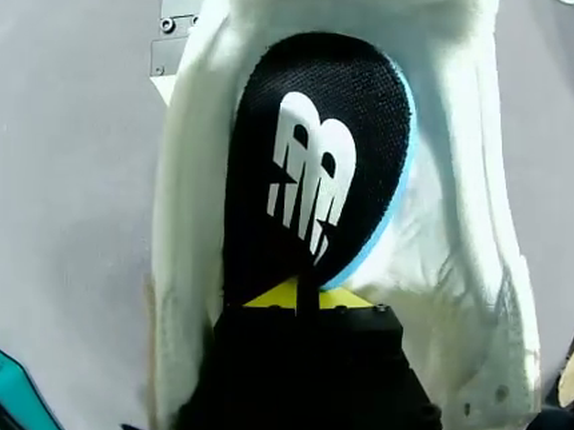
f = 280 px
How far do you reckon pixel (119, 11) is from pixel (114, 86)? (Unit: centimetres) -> 5.3
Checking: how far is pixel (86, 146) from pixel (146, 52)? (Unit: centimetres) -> 6.5
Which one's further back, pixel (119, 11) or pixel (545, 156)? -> pixel (545, 156)
